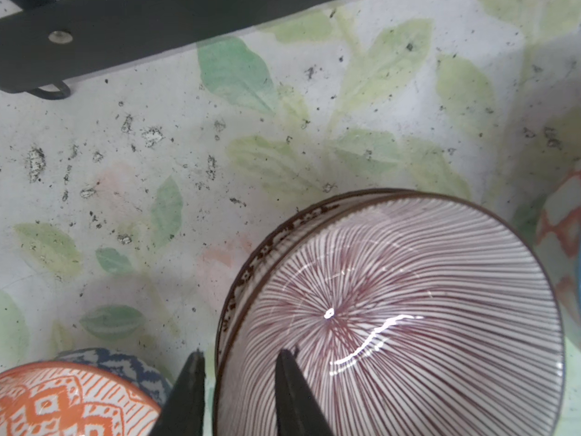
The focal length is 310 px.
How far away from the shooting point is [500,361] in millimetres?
123

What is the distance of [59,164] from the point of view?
0.512ft

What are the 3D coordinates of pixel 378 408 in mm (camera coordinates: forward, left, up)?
(131, -32, -67)

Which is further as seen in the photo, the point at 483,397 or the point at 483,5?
the point at 483,5

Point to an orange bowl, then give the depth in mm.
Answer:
(39, 426), 152 mm

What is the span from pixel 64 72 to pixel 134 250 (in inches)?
3.59

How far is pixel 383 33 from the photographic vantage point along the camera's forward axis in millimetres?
166

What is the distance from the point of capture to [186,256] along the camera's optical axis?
0.553 feet

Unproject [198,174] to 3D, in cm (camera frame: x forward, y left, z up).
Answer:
(16.4, 5.1, 2.3)

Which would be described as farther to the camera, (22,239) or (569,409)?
(569,409)

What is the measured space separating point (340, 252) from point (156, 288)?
0.357 feet

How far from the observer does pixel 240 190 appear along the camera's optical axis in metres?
0.17

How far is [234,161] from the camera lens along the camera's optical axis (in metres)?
0.17

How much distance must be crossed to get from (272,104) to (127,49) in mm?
75

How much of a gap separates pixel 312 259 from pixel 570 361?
0.16 m

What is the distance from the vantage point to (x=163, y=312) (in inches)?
6.72

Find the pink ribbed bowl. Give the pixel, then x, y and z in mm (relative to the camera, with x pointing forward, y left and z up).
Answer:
[408, 319], at (132, -44, -36)

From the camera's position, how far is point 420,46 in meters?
0.17

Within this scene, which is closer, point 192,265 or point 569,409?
point 192,265
